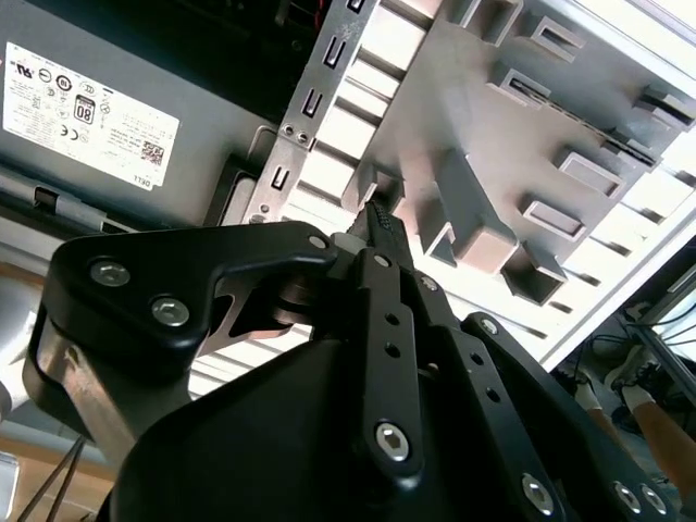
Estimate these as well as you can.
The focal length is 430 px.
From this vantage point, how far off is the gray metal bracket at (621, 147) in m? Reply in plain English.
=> 0.325 metres.
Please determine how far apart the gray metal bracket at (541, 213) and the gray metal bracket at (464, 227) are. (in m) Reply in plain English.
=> My estimate is 0.151 metres.
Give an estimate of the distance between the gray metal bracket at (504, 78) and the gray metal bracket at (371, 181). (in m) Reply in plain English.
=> 0.119 metres
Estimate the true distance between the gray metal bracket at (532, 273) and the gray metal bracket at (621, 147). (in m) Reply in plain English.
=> approx 0.136 metres
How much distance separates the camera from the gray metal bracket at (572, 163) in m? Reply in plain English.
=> I'd estimate 0.345 metres.
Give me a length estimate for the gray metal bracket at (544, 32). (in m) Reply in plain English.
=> Best guess, 0.043 metres.
